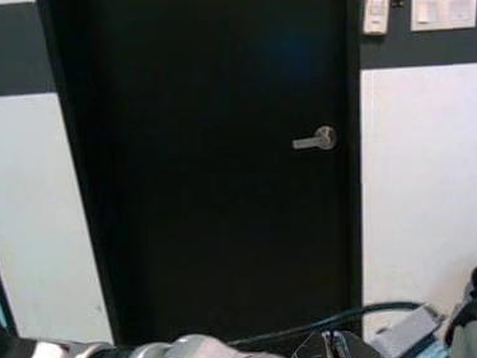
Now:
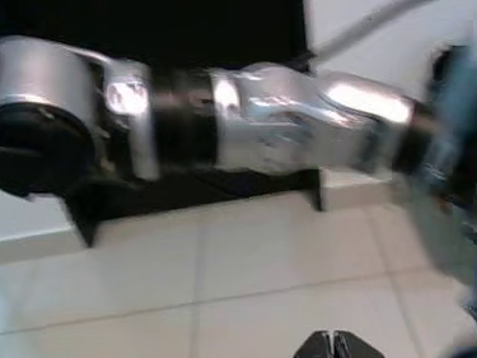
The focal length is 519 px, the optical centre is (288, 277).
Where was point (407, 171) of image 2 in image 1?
out of view
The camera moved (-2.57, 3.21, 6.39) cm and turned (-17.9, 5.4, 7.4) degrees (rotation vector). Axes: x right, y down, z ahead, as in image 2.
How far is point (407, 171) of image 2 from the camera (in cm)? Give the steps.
In image 1: out of view, so can't triangulate
Estimated depth ≈ 32.1 cm
